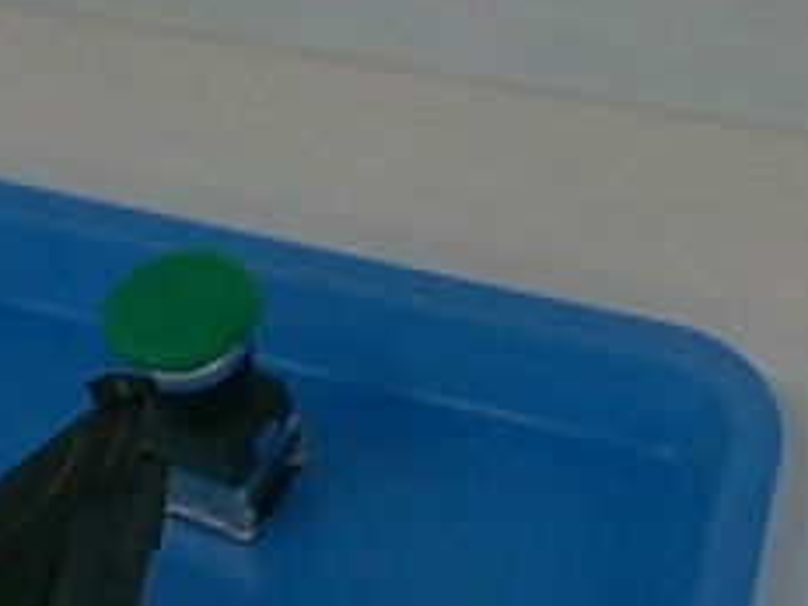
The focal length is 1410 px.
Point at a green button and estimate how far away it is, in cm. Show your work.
Pixel: (180, 313)
Edge pixels: (103, 313), (257, 313)
Size in pixels = 257 - 103 = 154 px
Physical size: about 3.8 cm
Distance from the camera = focal length * physical size / size in pixels = 1410 * 3.8 / 154 = 34.8 cm
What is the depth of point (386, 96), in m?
0.551
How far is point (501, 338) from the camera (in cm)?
40.9
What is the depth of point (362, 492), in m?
0.395
